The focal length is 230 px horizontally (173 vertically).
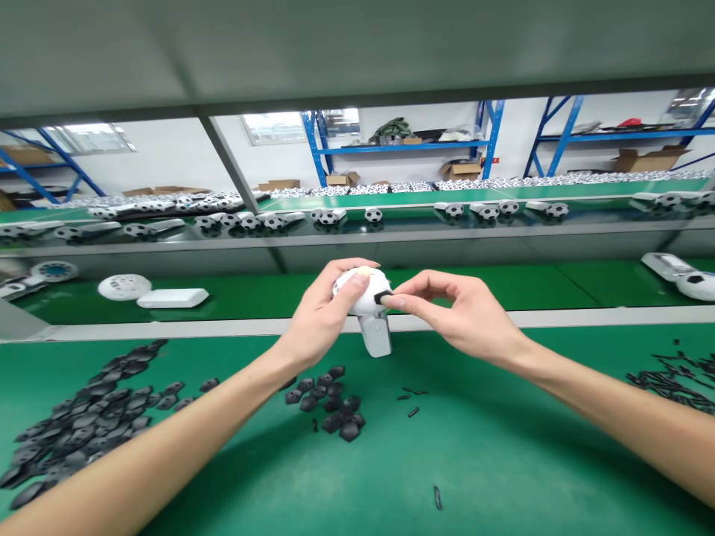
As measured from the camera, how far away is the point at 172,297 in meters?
0.482

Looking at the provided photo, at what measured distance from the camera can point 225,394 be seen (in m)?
0.194

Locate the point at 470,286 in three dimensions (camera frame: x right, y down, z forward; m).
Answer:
(0.098, 0.021, 0.189)

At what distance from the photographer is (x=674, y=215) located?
0.725 meters

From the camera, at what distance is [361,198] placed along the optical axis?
2.395 m

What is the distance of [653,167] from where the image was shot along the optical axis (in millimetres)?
2240

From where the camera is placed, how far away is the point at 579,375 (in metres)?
0.149

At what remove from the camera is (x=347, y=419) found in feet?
0.824

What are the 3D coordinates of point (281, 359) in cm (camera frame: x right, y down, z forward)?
(-5.9, 9.8, 20.2)

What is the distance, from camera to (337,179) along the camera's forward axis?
2505 mm

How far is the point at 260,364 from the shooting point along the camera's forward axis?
0.206 metres

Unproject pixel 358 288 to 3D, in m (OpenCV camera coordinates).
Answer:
(0.003, 0.023, 0.203)
